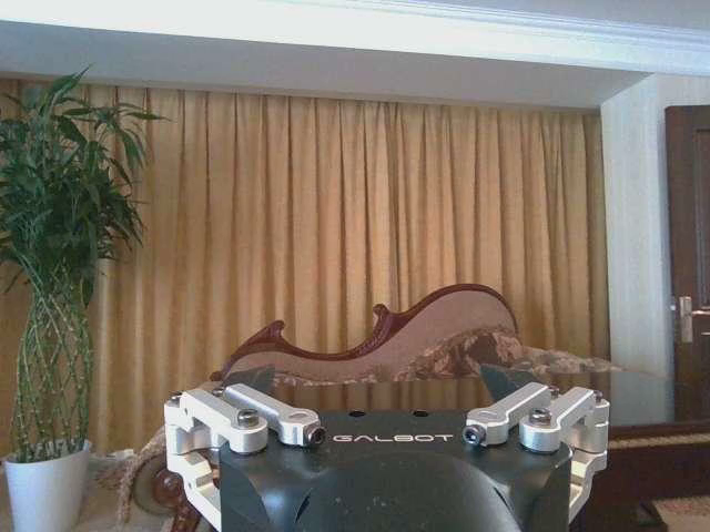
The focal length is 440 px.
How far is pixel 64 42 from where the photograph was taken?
82.44 inches

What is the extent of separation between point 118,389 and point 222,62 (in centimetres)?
202.3

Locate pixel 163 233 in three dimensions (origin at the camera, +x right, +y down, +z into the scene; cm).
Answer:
(-122.3, -24.2, 275.3)

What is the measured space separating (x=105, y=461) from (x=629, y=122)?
379.9 cm

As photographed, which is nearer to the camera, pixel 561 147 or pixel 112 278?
pixel 112 278

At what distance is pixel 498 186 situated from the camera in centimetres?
315.5

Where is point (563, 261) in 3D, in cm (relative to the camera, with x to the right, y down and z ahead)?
(153.5, -7.8, 324.2)

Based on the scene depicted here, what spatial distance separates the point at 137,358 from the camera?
8.751ft

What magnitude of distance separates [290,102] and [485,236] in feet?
5.378

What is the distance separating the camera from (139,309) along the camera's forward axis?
2689 millimetres

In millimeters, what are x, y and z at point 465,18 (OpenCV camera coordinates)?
(558, -1307, 2234)

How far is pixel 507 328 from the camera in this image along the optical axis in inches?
88.95

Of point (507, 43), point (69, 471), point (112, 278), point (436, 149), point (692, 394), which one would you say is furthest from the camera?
point (436, 149)

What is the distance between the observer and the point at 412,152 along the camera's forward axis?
3.051 meters

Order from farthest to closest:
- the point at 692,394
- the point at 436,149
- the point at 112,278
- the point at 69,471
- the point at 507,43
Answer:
the point at 436,149 → the point at 112,278 → the point at 507,43 → the point at 69,471 → the point at 692,394

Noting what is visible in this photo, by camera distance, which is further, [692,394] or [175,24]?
[175,24]

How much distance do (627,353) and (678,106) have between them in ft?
4.642

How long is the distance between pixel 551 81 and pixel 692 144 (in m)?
0.814

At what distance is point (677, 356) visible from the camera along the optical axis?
2270 millimetres

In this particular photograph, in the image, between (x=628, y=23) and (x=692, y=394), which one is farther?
(x=628, y=23)

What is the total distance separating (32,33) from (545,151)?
3164mm

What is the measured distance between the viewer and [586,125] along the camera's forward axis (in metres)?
3.288

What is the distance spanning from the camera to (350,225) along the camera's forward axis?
2.922 m
